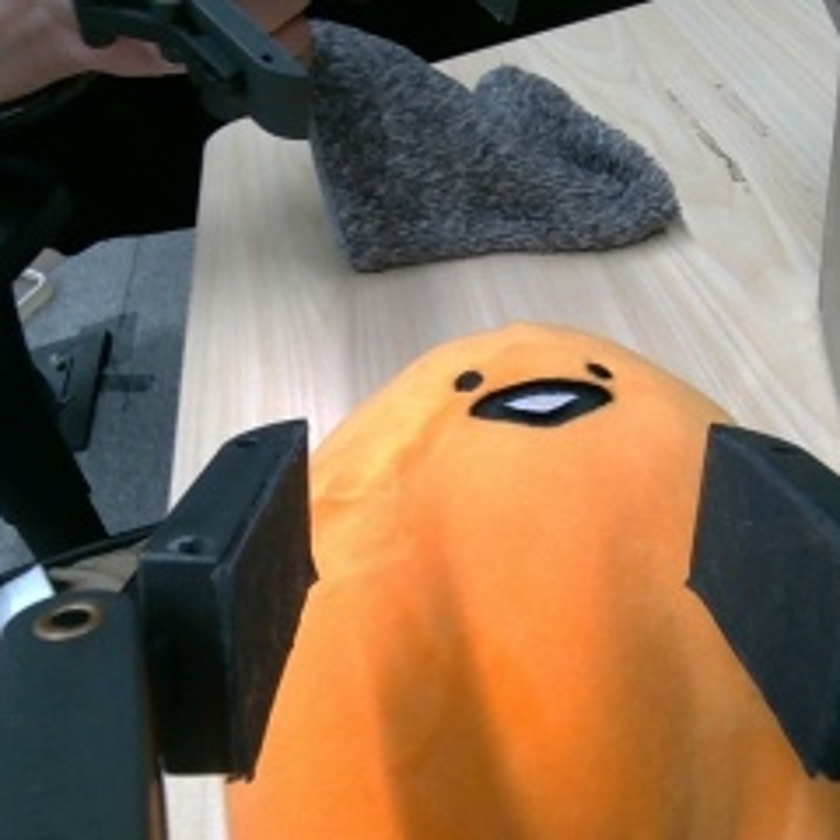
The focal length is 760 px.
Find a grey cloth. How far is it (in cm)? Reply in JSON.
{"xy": [484, 169], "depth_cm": 32.0}
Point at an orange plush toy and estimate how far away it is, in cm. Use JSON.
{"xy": [519, 698], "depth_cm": 11.1}
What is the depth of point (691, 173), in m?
0.350
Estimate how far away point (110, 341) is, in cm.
148.9
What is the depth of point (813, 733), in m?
0.075
